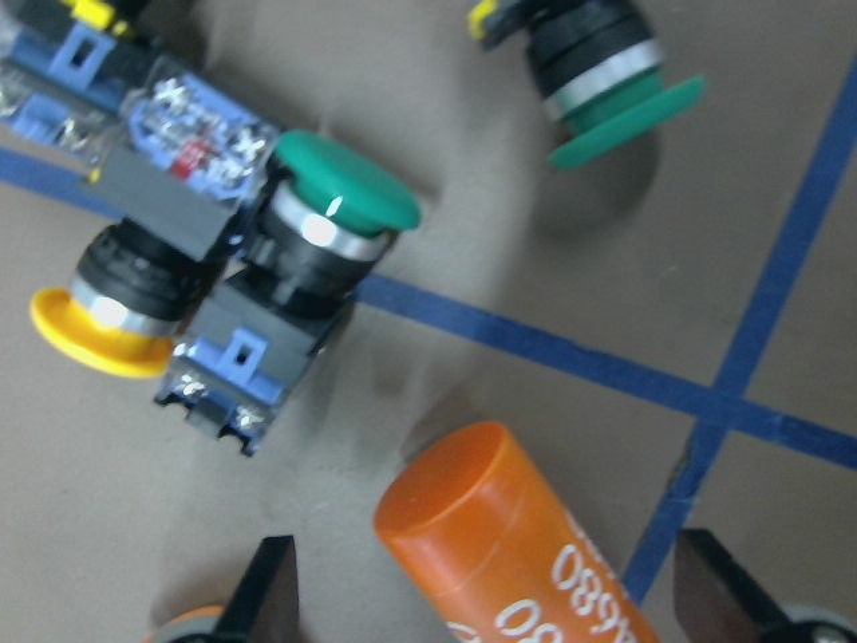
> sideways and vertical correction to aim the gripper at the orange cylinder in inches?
Left: 0.1 inches, then up: 0.3 inches.
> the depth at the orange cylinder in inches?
About 6.2 inches.
